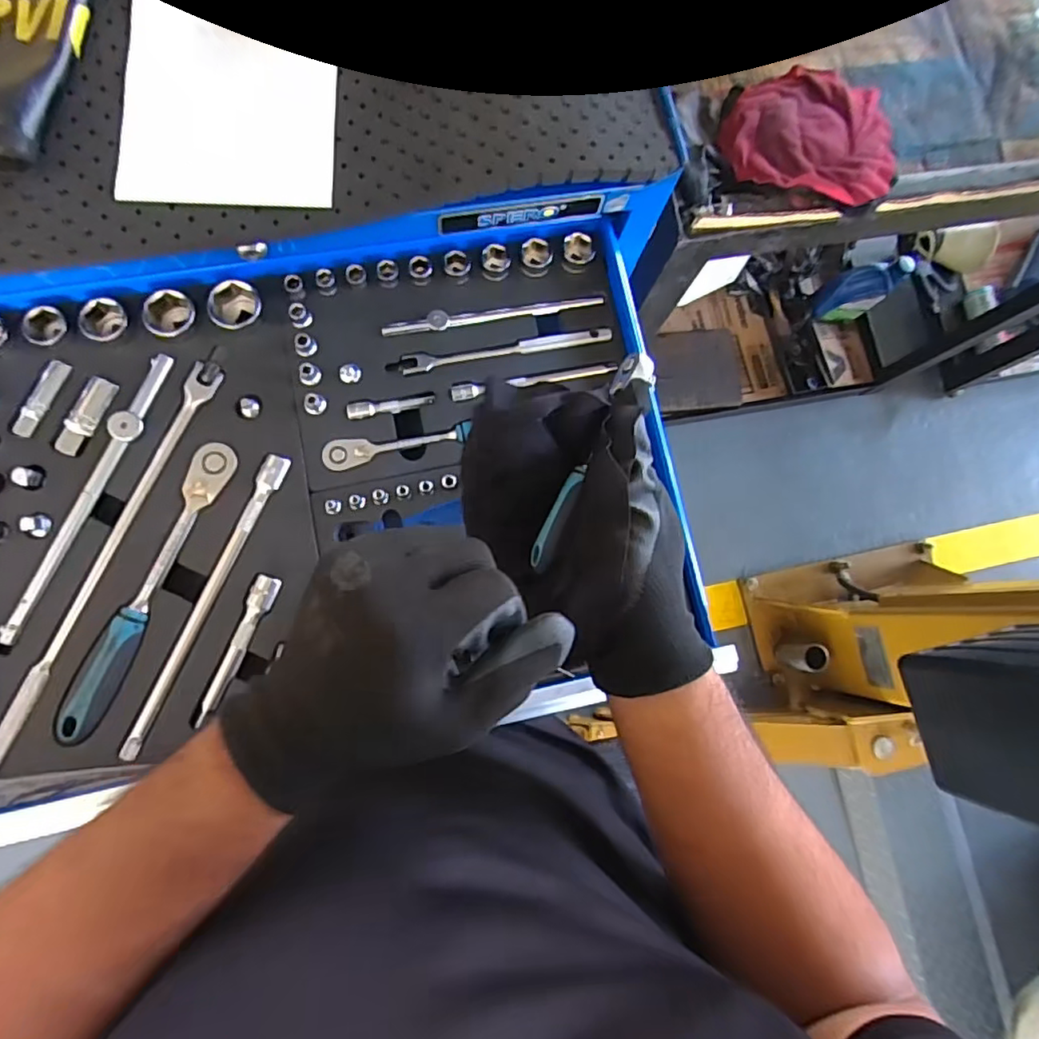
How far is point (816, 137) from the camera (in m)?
0.60
